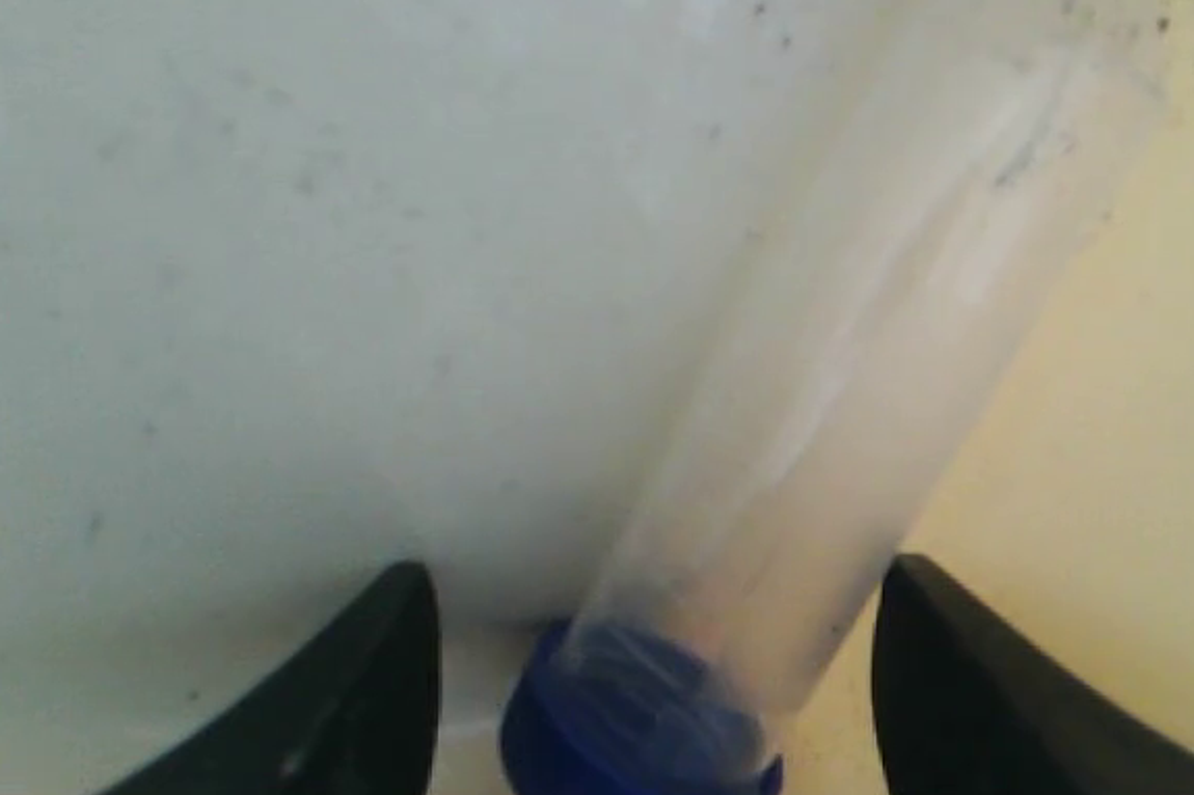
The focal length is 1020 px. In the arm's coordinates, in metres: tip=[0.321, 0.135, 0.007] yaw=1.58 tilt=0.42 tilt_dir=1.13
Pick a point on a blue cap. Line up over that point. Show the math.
Blue cap: pixel (628, 791)
Spot straight below the gripper: (650, 634)
Offset right in the picture ~ -0.009 m
Offset up in the picture ~ -0.005 m
Picture right, in the arm's axes = (cos(yaw), sin(yaw)) = (cos(1.58), sin(1.58)) = (-0.009, 1.000)
Picture up, in the arm's axes = (-sin(yaw), cos(yaw)) = (-1.000, -0.009)
Move = offset right * picture right + offset up * picture up = -0.009 * (-0.009, 1.000) + (-0.005) * (-1.000, -0.009) = (0.005, -0.009) m
Goal = tip + move = (0.321, 0.135) + (0.005, -0.009) = (0.326, 0.126) m
Distance to move = sqrt(0.005**2 + (-0.009)**2) = 0.010 m
Lined up before moving (within 0.02 m)? 0.010 < 0.02, so yes
